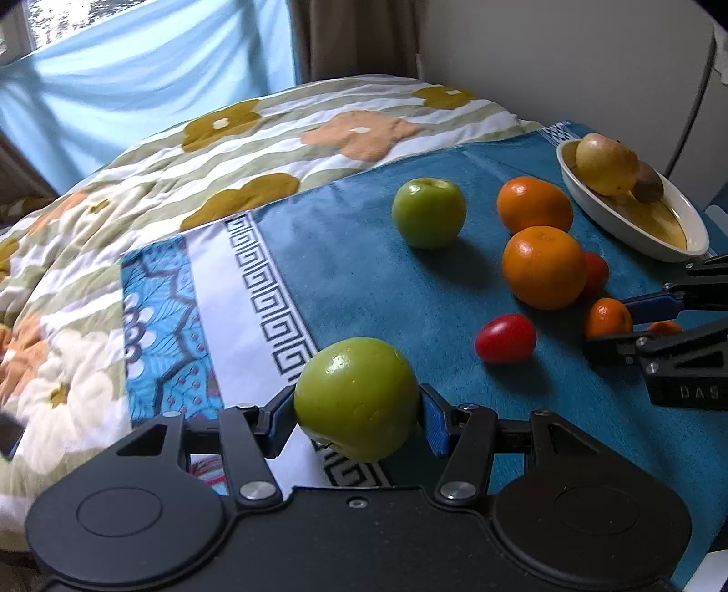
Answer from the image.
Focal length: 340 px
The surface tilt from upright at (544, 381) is 90°.
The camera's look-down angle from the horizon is 51°.
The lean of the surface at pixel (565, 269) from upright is 52°.
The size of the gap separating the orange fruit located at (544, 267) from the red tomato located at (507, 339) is 0.8 in.
